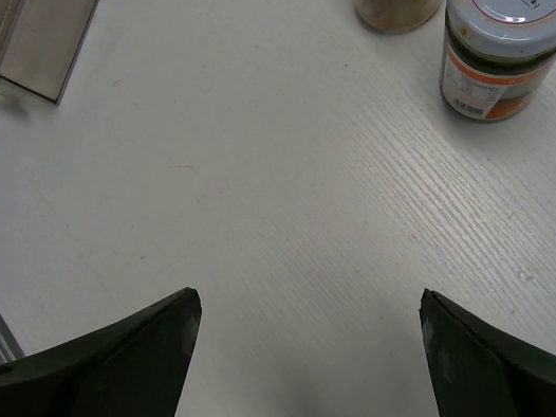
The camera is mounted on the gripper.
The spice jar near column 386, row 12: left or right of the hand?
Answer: To reach the spice jar near column 386, row 12, the hand has to go right.
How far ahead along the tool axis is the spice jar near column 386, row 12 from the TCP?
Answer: The fingertips would come level with the spice jar near column 386, row 12 after a forward move of 0.205 meters.
